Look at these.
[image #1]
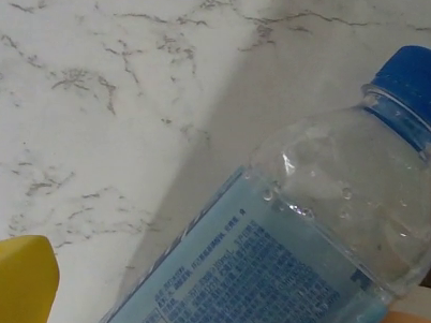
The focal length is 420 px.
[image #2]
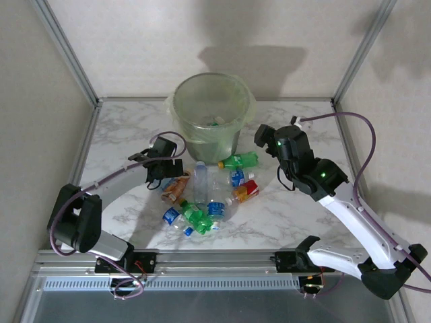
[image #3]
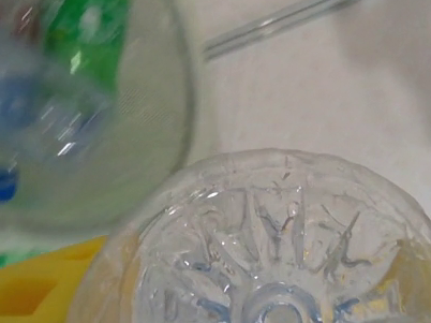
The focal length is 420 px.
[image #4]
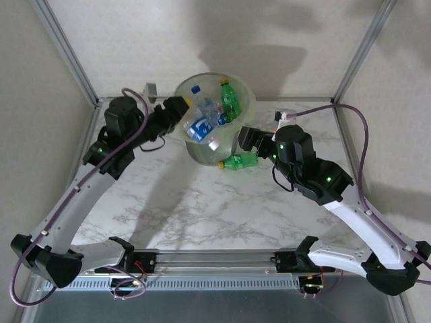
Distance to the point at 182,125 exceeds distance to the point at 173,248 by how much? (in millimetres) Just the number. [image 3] 245
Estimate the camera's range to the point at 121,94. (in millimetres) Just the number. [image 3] 357
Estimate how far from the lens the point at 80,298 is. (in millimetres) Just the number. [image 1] 170
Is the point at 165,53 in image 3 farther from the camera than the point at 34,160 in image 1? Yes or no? yes
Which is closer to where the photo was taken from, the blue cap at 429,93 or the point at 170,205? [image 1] blue cap at 429,93
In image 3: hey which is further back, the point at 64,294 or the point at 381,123 point at 381,123
